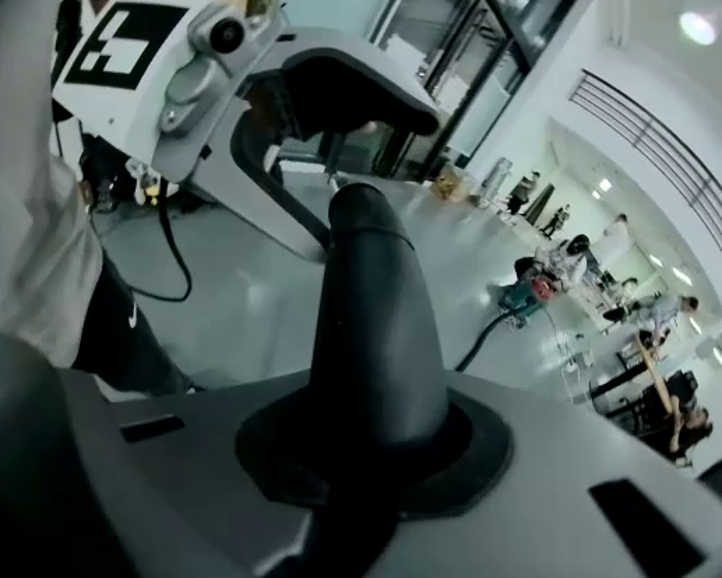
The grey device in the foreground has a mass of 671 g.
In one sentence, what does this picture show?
A tilted wide-angle view shows a black tube on a grey device in a bright indoor hall, with people in the background.
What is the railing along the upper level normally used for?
Stopping people from falling
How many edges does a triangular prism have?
A triangular prism has nine edges.
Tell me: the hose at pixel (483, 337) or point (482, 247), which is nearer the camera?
That's the hose at pixel (483, 337).
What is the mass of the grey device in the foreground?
671 g
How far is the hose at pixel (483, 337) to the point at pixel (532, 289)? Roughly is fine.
The distance is about 73 cm.
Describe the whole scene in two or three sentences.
A thick black tube rises from a grey device in the foreground, with a white and grey device bearing a black-and-white square marker above it. Someone in dark trousers stands at the left. Beyond them is a shiny grey floor, with several people and a table on the right and a railed upper level above.
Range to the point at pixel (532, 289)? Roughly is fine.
160 cm.
